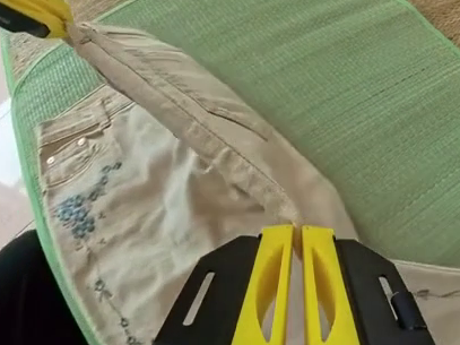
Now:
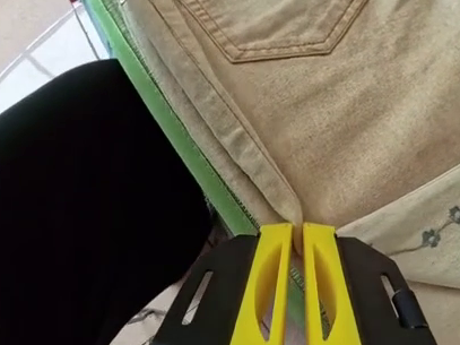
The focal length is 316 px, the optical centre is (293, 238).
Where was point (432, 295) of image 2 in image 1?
out of view
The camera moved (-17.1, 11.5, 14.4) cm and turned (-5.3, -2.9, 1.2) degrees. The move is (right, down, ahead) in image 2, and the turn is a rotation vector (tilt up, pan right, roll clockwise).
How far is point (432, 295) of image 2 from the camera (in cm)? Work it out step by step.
Match in image 1: out of view, so can't triangulate
Depth by eye ≈ 18.5 cm
